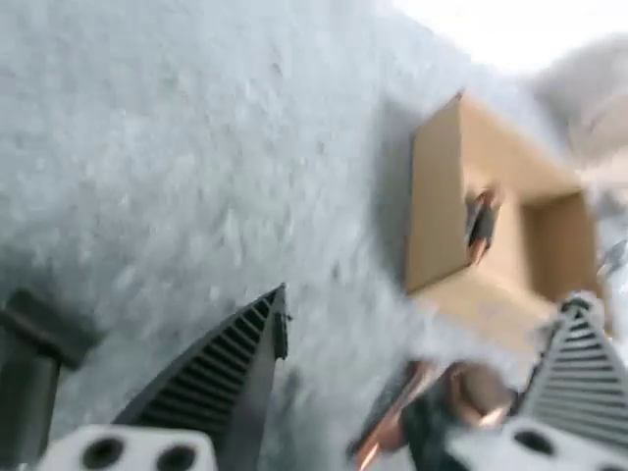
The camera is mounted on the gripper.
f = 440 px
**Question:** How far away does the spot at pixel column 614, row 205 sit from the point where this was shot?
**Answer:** Approximately 517 mm

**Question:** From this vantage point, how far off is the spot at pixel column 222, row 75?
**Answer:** Approximately 267 mm

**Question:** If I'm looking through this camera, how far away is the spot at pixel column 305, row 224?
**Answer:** Approximately 254 mm

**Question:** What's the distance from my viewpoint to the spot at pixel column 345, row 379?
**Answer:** Approximately 226 mm

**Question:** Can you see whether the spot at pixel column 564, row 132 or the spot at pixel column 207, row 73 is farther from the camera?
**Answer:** The spot at pixel column 564, row 132

